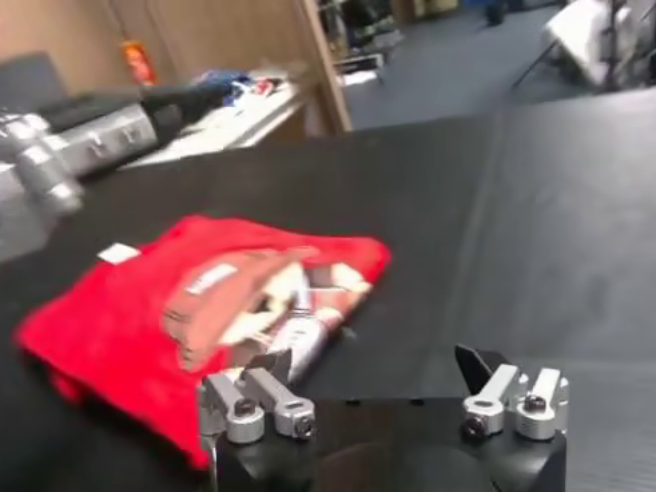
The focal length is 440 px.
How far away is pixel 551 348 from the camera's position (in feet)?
0.80

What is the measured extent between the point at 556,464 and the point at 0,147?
0.24 metres

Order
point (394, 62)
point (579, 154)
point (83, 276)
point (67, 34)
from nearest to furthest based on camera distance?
point (579, 154), point (83, 276), point (67, 34), point (394, 62)

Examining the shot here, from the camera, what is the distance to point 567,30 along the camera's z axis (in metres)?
2.63

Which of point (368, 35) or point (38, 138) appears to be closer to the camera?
point (38, 138)

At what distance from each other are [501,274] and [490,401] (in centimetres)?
17.3

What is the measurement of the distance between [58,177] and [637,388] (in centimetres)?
28.8

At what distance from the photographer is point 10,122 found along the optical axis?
0.19 meters

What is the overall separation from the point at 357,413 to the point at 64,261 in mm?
542

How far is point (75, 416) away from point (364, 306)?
22.3 centimetres

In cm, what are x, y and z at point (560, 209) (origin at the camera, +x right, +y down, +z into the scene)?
(19.1, -3.0, 34.9)

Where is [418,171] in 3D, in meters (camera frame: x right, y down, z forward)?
(0.102, -0.083, 0.487)

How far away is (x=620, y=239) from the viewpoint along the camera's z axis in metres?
0.30

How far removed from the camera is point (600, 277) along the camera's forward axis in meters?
0.28

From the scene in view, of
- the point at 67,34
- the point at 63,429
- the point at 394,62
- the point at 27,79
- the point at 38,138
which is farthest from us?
the point at 394,62

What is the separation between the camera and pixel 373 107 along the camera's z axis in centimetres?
377.9

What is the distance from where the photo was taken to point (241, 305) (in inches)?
11.59

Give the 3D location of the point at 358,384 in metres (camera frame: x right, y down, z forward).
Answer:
(0.019, 0.084, 0.267)

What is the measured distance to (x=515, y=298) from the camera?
11.18 inches

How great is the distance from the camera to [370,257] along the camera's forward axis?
333 millimetres

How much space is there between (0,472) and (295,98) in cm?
103.4

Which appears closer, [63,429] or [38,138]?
[38,138]
